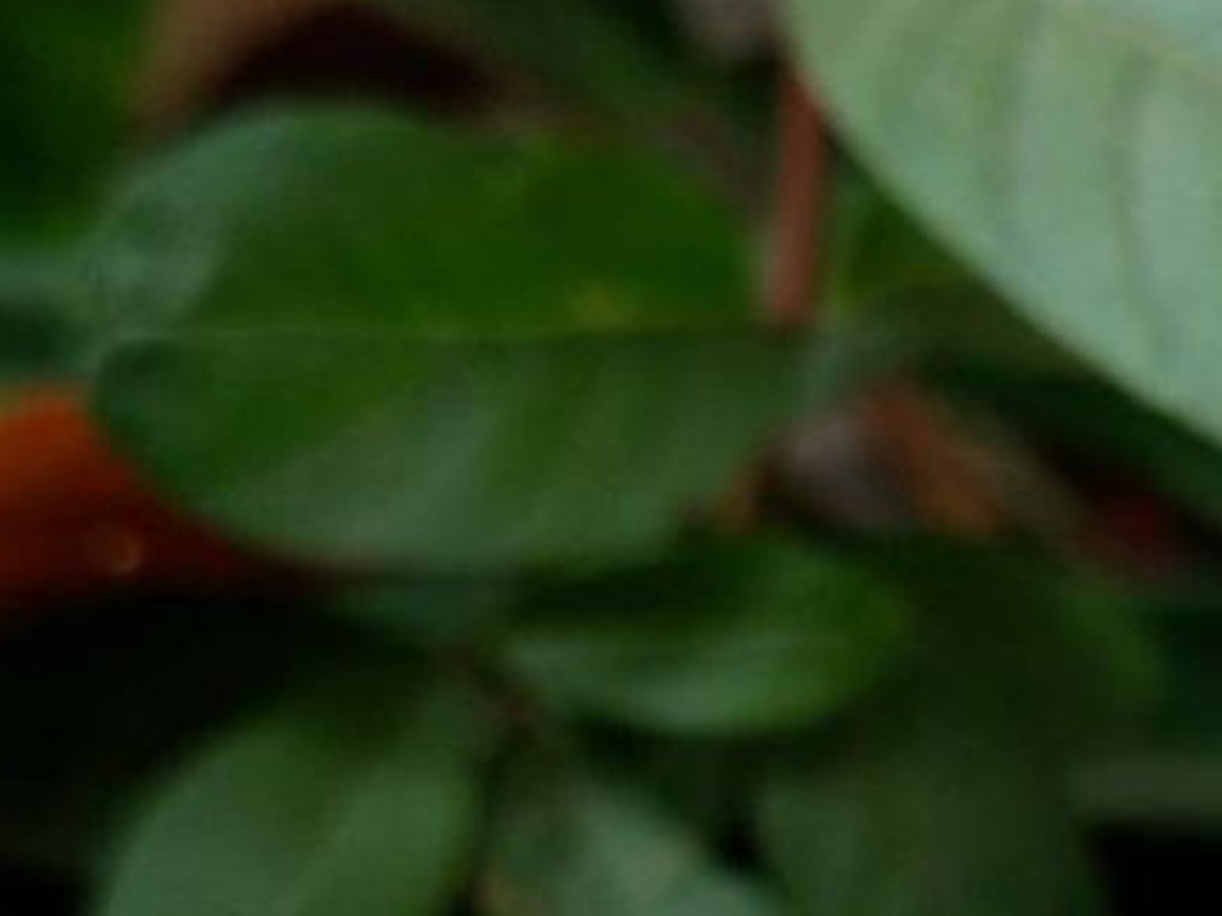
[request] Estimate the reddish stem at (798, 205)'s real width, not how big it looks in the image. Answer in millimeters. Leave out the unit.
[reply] 5
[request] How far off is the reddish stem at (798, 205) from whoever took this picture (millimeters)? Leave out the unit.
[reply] 350
